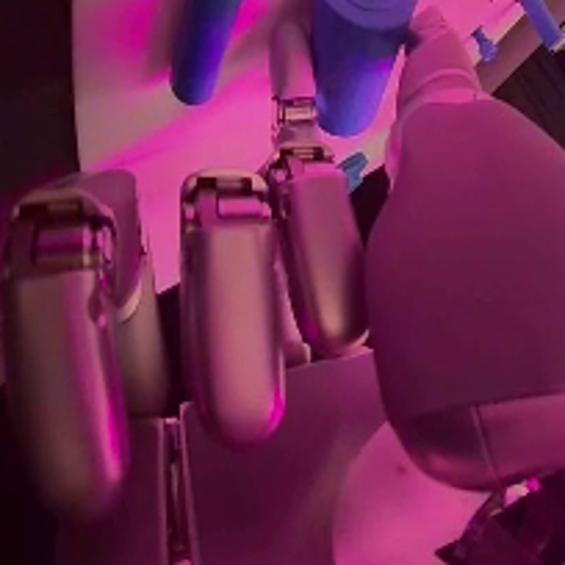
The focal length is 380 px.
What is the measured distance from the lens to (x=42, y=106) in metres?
0.10

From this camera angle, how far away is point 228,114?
0.501ft

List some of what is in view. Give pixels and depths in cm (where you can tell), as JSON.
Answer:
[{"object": "thick blue cylinder", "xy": [358, 29]}, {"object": "thinner blue cylinder", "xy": [214, 4], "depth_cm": 7.5}]

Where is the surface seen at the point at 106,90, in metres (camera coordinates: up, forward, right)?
(0.042, 0.102, -0.055)

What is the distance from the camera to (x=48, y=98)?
0.311 ft

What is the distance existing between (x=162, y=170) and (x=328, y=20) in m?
0.10

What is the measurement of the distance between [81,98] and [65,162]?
1.22 inches

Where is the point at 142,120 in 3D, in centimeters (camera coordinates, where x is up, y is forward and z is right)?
(4.2, 12.4, -5.1)

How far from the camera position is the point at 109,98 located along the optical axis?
106 millimetres

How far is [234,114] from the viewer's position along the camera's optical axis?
0.15 metres

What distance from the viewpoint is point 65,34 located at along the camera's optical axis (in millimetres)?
80

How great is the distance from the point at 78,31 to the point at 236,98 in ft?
0.25

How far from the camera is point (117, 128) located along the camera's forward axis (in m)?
0.12

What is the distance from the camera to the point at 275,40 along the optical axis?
0.380ft
